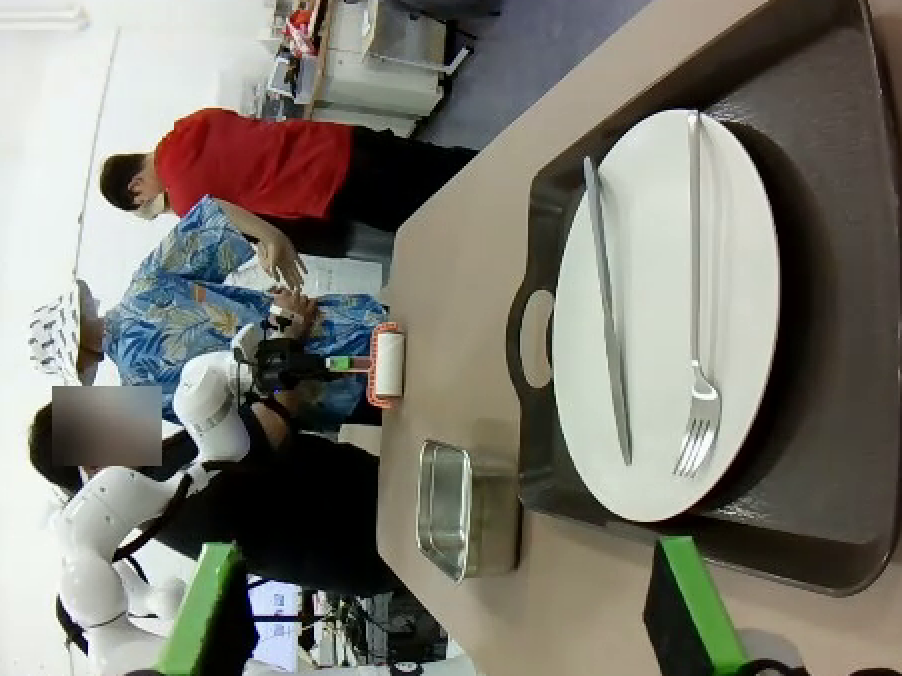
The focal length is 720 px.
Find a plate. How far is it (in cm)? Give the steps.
Location: (647, 165)
Endpoints: (632, 518), (687, 185)
Apparent size = √((687 - 632)² + (518 - 185)²) = 338 px
Actual size ≈ 20.9 cm
Distance from the camera = focal length × actual size / apparent size = 720 × 20.9 / 338 = 44.5 cm
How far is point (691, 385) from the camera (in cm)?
40.7
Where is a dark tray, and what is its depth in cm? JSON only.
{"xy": [803, 513], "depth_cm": 32.7}
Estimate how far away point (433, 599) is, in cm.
92.2
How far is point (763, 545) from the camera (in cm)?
34.3
